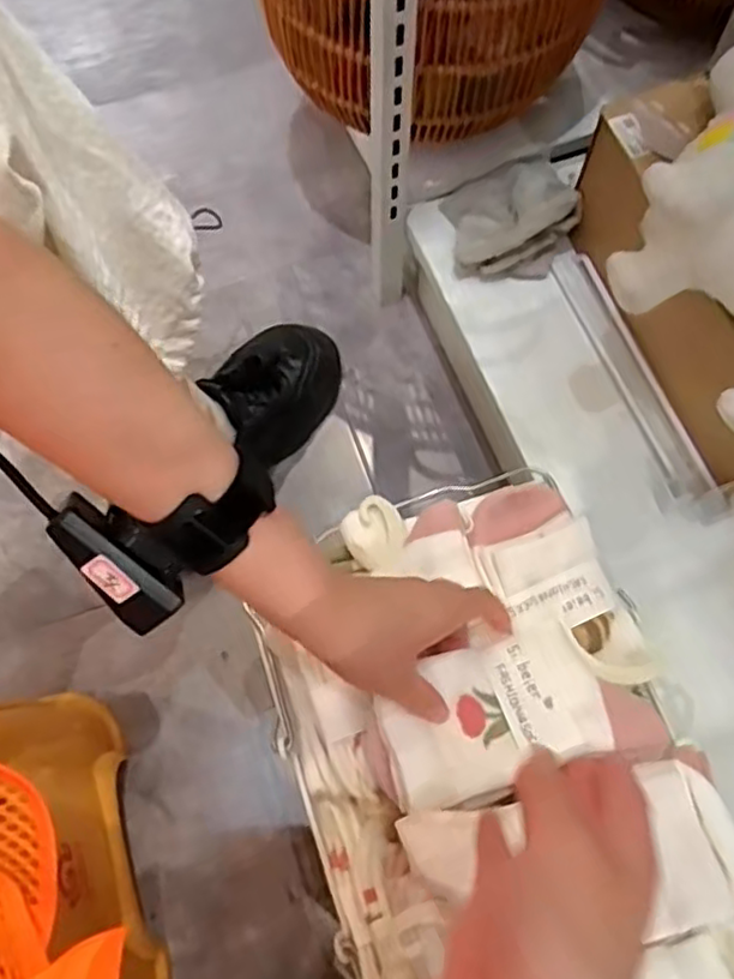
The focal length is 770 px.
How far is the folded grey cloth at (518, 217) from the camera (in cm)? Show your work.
Endpoints: (453, 256), (580, 196)
Physical size ~ 12.2 cm
Size in pixels = sqrt((580 - 453)**2 + (256 - 196)**2) = 140 px
Depth = focal length * physical size / size in pixels = 770 * 12.2 / 140 = 67.1 cm
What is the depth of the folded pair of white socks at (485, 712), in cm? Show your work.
Endpoints: (386, 762), (599, 684)
Physical size ~ 12.7 cm
Size in pixels = sqrt((599 - 386)**2 + (762 - 684)**2) = 227 px
Depth = focal length * physical size / size in pixels = 770 * 12.7 / 227 = 43.1 cm
